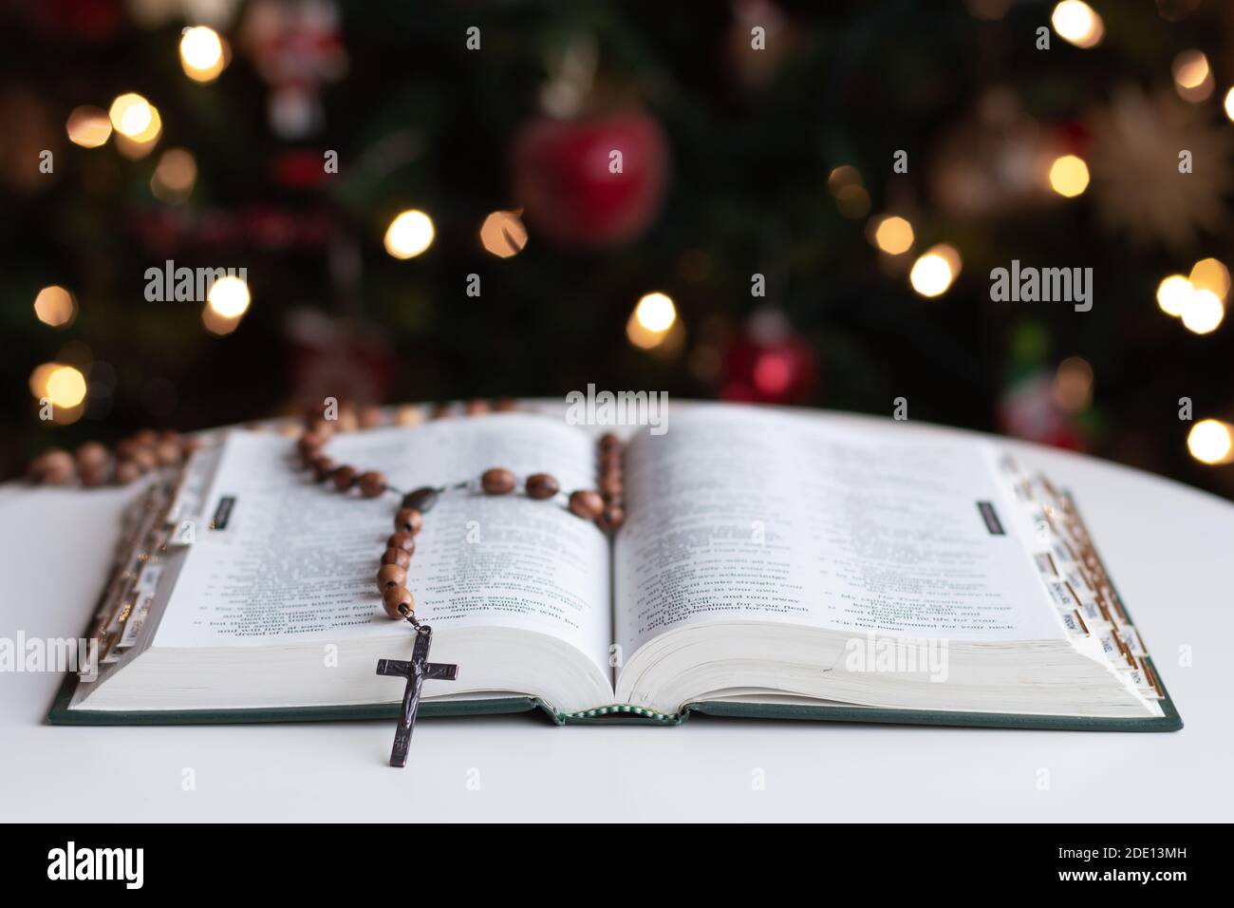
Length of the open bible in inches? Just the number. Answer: 11.6
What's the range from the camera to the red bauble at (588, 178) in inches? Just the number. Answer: 33.4
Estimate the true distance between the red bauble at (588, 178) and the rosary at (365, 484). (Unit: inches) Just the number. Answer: 11.5
